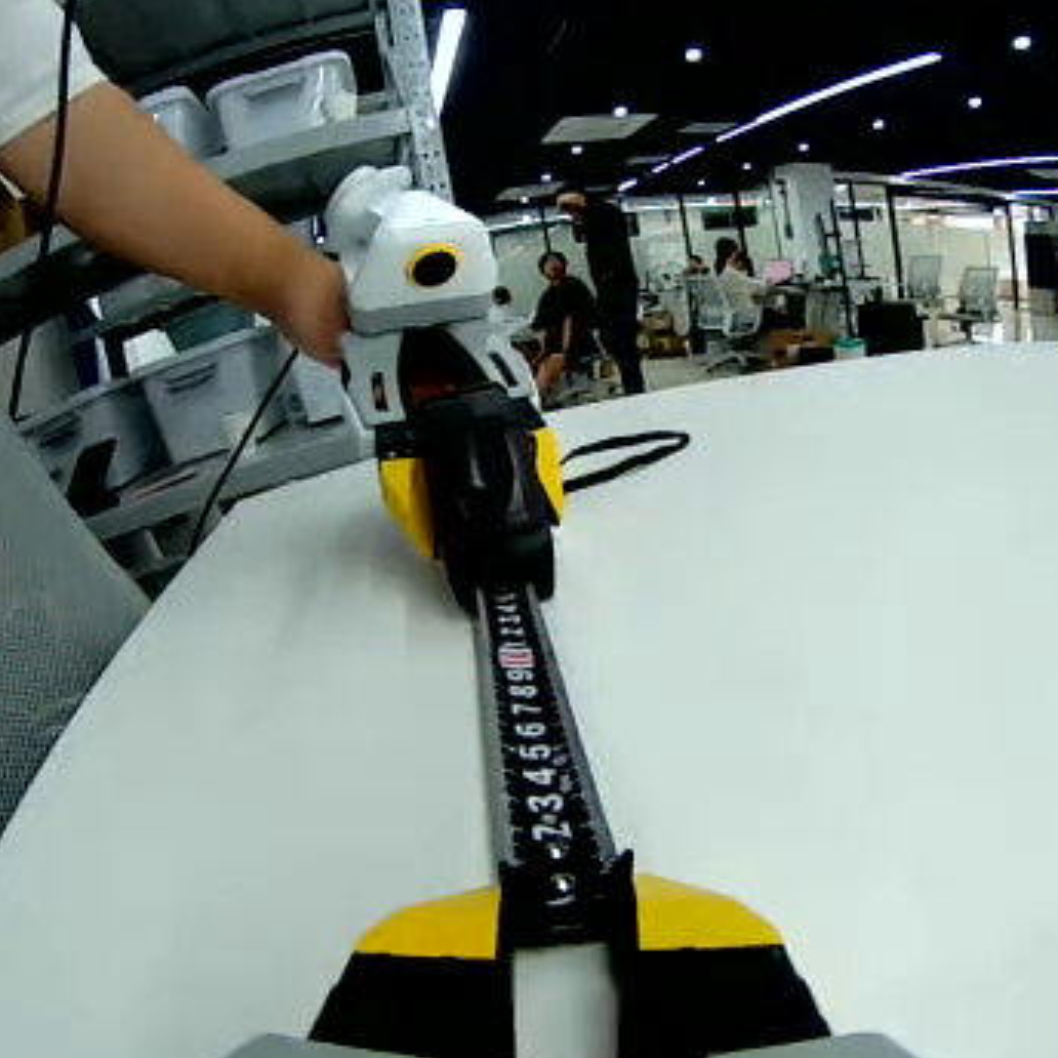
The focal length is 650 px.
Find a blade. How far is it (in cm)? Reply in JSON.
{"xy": [552, 835], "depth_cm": 13.2}
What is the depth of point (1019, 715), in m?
0.146
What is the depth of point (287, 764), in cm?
18.6
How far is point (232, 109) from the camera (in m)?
0.892
